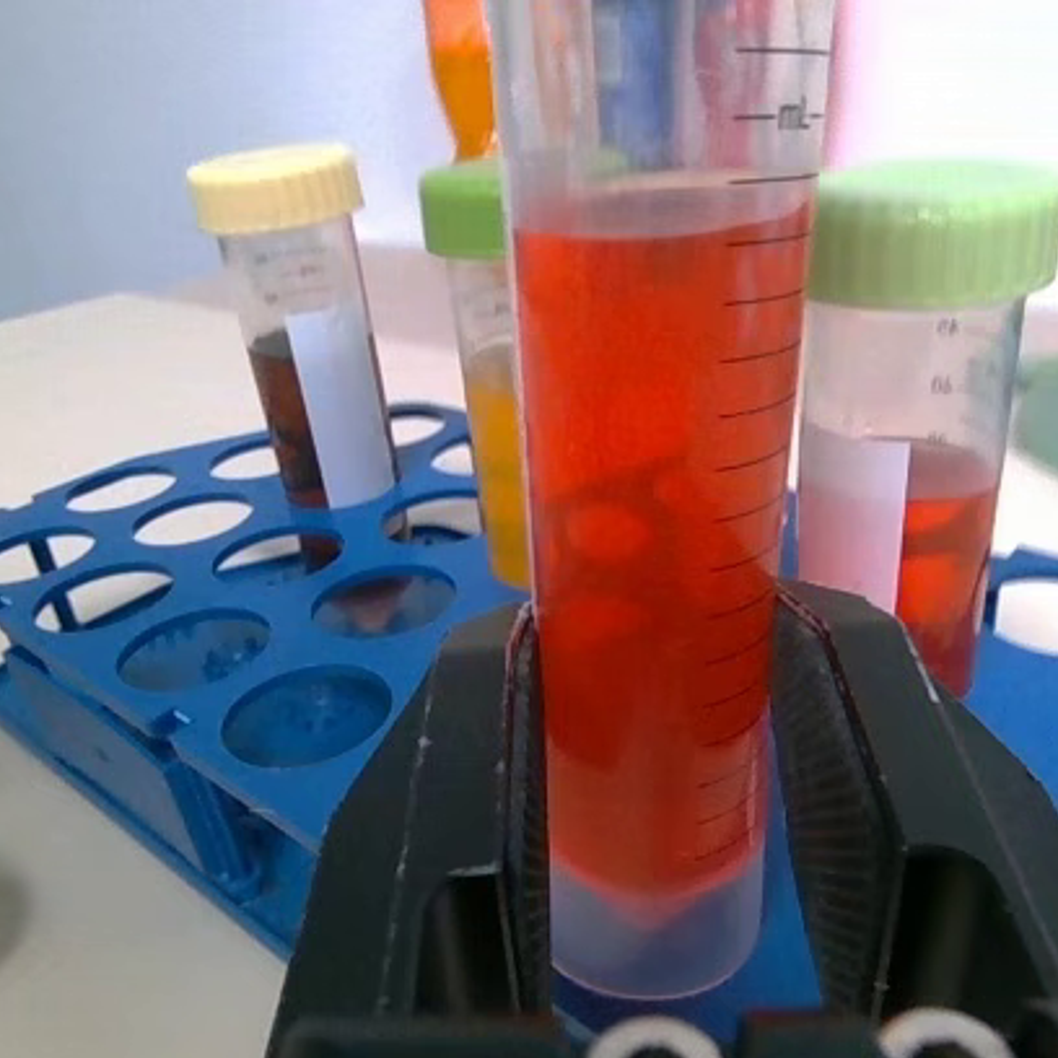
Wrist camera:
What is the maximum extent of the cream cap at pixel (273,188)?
roughly 32 millimeters
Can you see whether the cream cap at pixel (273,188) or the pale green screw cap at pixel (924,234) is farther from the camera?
the cream cap
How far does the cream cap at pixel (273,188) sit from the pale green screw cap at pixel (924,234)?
roughly 133 millimeters
